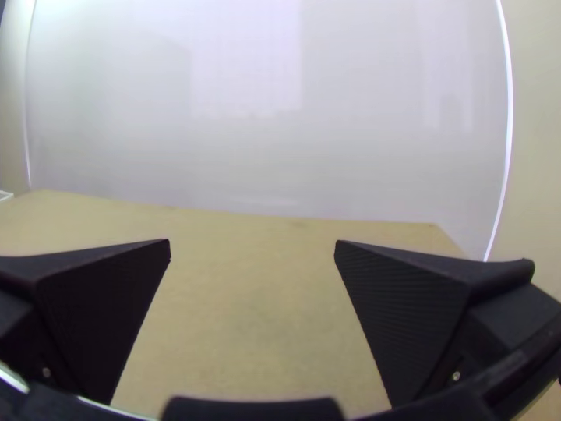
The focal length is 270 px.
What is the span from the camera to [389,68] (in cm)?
54.7

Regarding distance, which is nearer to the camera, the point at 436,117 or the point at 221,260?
the point at 221,260

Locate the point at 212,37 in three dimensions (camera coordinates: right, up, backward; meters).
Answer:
(-0.172, 0.451, -0.576)

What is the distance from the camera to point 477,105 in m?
0.54

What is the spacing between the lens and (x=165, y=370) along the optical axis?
0.19 meters

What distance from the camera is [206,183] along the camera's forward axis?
0.71 meters

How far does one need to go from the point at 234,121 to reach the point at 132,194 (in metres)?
0.42

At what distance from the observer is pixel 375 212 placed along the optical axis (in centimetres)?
66.8

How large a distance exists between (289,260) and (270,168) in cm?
32.6

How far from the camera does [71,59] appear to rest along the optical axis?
2.094 ft

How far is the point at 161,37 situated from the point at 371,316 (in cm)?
81.4

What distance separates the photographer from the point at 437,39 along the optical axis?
496mm

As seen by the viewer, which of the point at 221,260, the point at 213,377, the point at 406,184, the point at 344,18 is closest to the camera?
the point at 213,377

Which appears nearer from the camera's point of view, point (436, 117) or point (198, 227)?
point (198, 227)

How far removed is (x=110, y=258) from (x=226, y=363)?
7.70 inches

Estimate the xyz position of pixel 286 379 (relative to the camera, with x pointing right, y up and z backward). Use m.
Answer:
(0.009, -0.148, -0.200)

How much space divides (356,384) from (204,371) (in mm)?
132

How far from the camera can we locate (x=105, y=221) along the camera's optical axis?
1.602 ft

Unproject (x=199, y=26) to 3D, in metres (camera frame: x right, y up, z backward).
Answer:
(-0.209, 0.491, -0.569)

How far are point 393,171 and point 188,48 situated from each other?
0.63 m

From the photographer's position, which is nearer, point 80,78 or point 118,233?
point 118,233

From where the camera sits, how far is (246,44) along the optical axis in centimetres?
57.5

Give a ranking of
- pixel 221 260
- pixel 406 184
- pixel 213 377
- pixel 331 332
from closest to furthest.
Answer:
1. pixel 213 377
2. pixel 331 332
3. pixel 221 260
4. pixel 406 184
